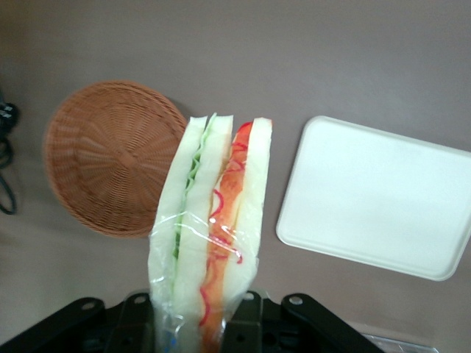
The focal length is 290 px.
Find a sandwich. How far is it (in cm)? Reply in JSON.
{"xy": [210, 235], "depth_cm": 11.7}
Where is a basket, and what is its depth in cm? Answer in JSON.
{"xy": [104, 157], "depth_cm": 57.1}
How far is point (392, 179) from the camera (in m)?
0.56
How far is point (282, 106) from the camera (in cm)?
55.1
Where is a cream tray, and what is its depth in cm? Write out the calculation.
Location: (379, 194)
Endpoints: (365, 263), (397, 135)
Apparent span = sqrt((397 - 365)^2 + (263 - 135)^2) = 132 px
Actual span ≈ 27.0 cm
Depth = focal length * actual span / apparent span = 290 * 27.0 / 132 = 59.3 cm
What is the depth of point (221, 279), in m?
0.11
